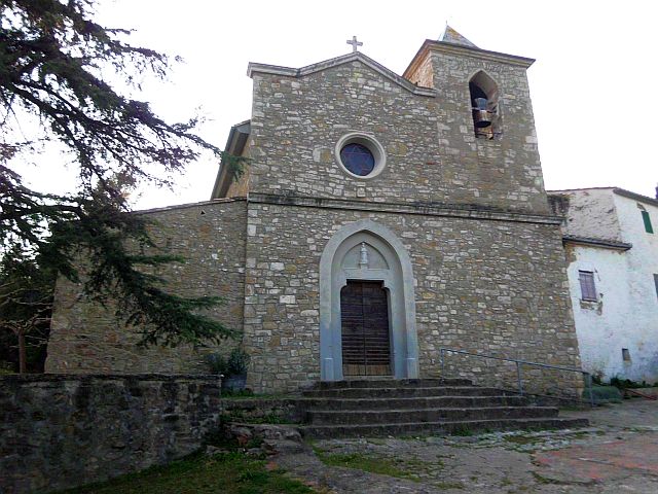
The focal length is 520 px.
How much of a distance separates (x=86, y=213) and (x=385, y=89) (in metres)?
8.93

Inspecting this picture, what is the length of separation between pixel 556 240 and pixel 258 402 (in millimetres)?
8863

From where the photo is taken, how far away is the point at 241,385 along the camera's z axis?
959cm

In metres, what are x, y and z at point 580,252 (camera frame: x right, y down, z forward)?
(7.53, 0.17, 15.43)

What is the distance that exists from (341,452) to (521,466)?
2.13m

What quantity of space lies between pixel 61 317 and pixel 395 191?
7465mm

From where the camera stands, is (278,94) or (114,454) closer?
(114,454)

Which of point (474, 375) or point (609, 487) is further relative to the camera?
point (474, 375)

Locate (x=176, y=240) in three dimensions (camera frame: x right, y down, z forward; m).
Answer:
(-3.07, -0.13, 10.34)

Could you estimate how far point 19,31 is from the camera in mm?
5684

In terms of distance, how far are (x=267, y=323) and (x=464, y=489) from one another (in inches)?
238

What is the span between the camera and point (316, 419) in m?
7.95

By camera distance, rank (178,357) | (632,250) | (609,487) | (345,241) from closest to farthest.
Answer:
1. (609,487)
2. (178,357)
3. (345,241)
4. (632,250)

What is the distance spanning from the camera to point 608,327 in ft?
50.1

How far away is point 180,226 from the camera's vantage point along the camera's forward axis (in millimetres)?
10469

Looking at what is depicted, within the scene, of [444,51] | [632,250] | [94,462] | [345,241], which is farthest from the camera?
[632,250]

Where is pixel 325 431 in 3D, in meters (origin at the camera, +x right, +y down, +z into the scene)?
(-0.05, 2.68, 7.47)

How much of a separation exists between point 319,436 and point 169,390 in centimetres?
226

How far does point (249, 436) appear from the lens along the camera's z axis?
6.59m

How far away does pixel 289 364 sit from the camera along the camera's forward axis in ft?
33.7

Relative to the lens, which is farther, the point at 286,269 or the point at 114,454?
the point at 286,269

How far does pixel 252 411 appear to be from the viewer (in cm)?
788

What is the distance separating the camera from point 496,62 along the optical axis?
14.3 m
